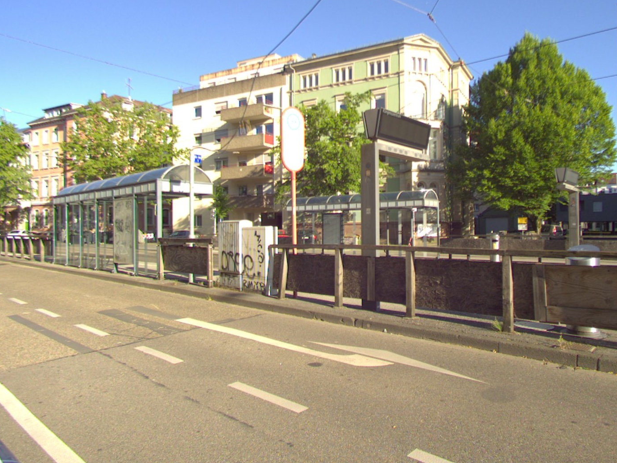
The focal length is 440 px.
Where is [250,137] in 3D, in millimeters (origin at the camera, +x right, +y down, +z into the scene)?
(-5278, -8488, 41290)

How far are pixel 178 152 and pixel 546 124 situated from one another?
3352 centimetres

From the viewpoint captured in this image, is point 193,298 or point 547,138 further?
point 547,138

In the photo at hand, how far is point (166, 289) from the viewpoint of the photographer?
33.9 ft

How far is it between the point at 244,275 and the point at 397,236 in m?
27.3

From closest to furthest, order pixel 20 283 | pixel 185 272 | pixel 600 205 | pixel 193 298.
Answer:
1. pixel 193 298
2. pixel 185 272
3. pixel 20 283
4. pixel 600 205

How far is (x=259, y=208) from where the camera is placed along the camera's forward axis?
133 feet

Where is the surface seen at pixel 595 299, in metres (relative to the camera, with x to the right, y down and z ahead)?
(3.18, 0.74, 4.71)

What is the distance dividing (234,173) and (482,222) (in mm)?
28221

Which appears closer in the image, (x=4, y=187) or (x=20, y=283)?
(x=20, y=283)

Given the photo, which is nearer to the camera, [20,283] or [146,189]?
[146,189]

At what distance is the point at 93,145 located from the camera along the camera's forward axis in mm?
45979

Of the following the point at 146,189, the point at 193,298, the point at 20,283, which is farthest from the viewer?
the point at 20,283

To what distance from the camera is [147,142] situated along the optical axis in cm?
4303

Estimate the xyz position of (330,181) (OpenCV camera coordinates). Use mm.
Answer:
(1510, -3323, 30112)

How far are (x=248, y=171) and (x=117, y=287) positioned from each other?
30583mm

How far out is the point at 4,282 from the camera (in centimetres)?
1352

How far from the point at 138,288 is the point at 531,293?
9.20 m

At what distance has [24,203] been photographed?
64615 mm

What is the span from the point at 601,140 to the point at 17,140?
65.4 m

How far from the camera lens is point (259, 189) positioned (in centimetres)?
4320

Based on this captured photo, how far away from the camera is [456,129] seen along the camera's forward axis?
3918 cm

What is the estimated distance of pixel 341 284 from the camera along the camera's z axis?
23.9ft
